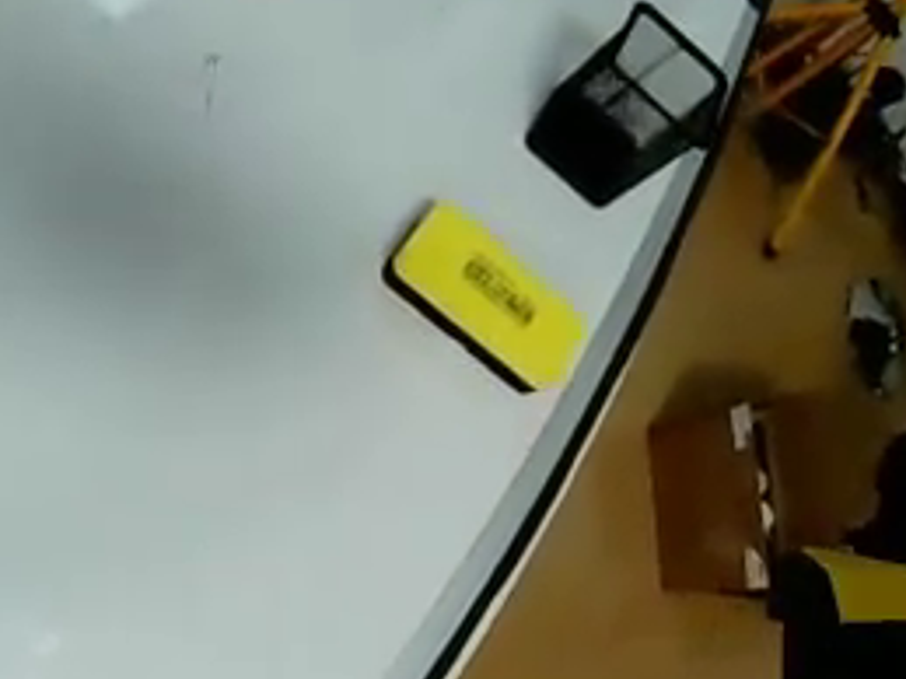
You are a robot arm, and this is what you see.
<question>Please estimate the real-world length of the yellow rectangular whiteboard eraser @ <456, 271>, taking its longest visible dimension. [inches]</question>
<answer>4.4 inches</answer>
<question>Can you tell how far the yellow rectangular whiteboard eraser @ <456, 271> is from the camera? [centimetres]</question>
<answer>37.8 centimetres</answer>
